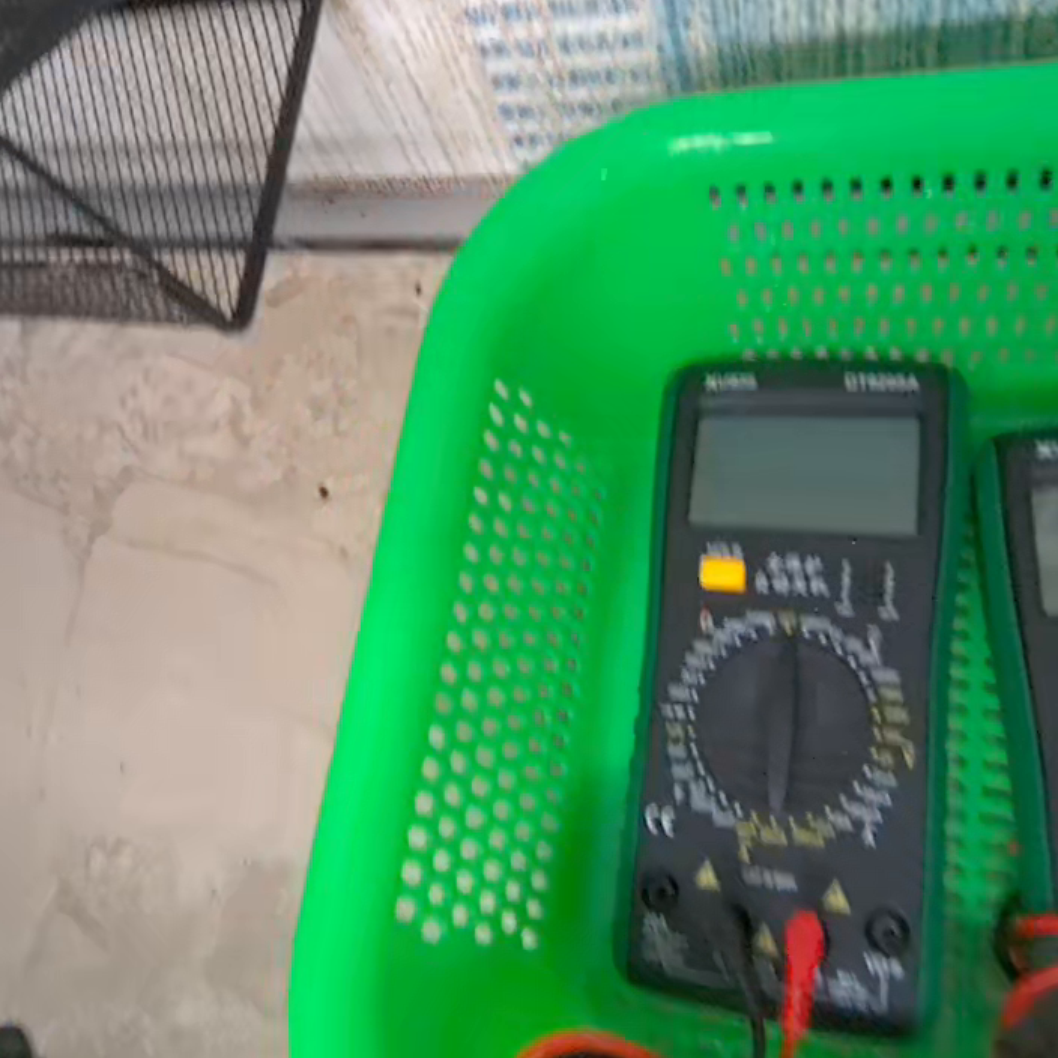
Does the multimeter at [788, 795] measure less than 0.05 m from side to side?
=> No
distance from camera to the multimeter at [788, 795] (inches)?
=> ~10 in
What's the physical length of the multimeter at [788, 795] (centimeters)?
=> ~16 cm
